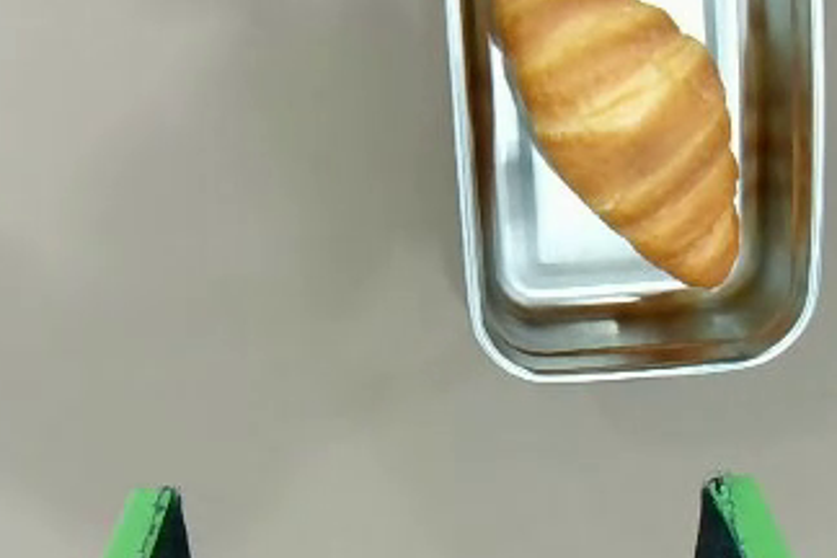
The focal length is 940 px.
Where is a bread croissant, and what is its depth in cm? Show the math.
Position in the image: (623, 94)
Edge pixels: (558, 173), (691, 39)
Size in the image = √((691 - 558)² + (173 - 39)²) = 189 px
Actual size ≈ 6.8 cm
Depth = focal length × actual size / size in the image = 940 × 6.8 / 189 = 33.8 cm
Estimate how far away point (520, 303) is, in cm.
37.6
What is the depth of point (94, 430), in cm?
40.7
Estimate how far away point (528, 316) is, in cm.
37.6
